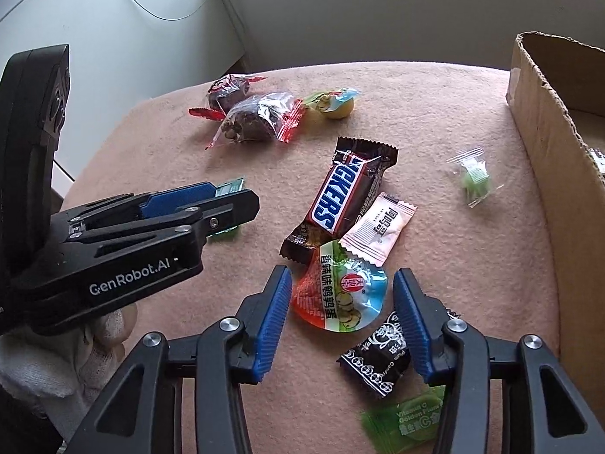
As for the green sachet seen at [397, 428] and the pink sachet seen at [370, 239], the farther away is the pink sachet.
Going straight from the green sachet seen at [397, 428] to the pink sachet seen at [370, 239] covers 3 inches.
